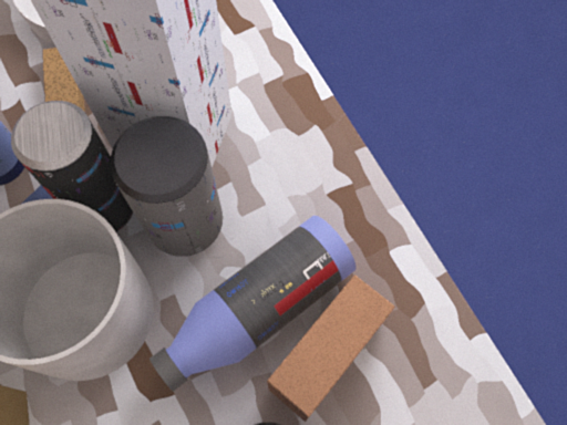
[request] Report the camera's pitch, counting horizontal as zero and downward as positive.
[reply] about 68 deg
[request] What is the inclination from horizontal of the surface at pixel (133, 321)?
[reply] about 89 deg
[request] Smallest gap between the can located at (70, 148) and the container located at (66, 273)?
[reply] about 0.9 centimetres
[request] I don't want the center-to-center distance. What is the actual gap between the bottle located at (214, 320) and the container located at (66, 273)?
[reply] about 1.8 centimetres
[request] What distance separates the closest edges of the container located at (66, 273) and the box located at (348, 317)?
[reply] about 10.4 centimetres
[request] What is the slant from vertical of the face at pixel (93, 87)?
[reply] about 0 deg
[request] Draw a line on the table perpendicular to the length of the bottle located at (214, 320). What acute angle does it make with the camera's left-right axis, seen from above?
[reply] about 51 deg
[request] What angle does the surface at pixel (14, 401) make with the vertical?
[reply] about 0 deg
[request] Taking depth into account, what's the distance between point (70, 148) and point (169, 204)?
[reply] about 7.3 centimetres
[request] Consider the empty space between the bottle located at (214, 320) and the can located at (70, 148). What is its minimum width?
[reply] about 9.9 centimetres
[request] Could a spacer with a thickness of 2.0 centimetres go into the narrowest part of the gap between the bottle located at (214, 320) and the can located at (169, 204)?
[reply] yes
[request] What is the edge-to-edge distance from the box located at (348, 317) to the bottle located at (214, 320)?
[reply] about 0.7 centimetres
